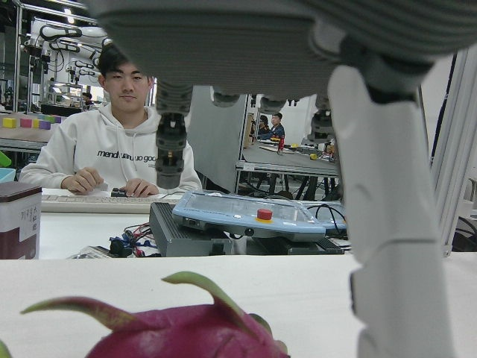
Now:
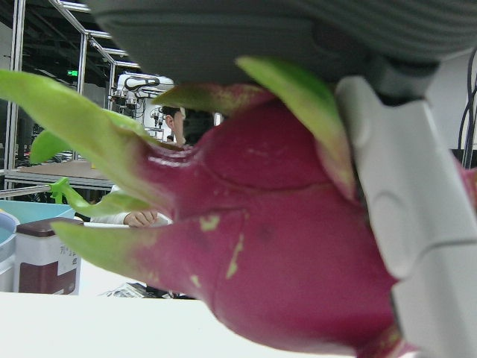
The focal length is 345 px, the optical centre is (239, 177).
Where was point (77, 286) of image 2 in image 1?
[37, 252]
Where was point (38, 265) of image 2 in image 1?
[1, 232]
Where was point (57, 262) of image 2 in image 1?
[18, 229]
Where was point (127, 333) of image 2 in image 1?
[122, 288]
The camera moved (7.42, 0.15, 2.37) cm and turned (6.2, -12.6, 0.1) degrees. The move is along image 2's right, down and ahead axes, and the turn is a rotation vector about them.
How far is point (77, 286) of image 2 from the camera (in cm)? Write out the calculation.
In image 1: (37, 252)
Lens distortion: small
With the camera's turn undone = (37, 252) rotated by (-6.2, 12.6, -0.1) degrees = (125, 283)
Shift in x = 125 − 77 = 48 px
Pixels from centre = 125 − 239 = -114 px
Depth = (focal length × move right − pixels from centre × move ahead) ÷ shift = (345 × 7.42 − (-114) × 2.37) ÷ 48 = (2559.9 − (-270.18)) ÷ 48 = 2830.08 ÷ 48 = 59.0 cm
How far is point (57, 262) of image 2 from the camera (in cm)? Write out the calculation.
In image 1: (18, 229)
Lens distortion: small
With the camera's turn undone = (18, 229) rotated by (-6.2, 12.6, -0.1) degrees = (110, 261)
Shift in x = 110 − 57 = 53 px
Pixels from centre = 110 − 239 = -129 px
Depth = (focal length × move right − pixels from centre × move ahead) ÷ shift = (345 × 7.42 − (-129) × 2.37) ÷ 53 = (2559.9 − (-305.73)) ÷ 53 = 2865.63 ÷ 53 = 54.1 cm
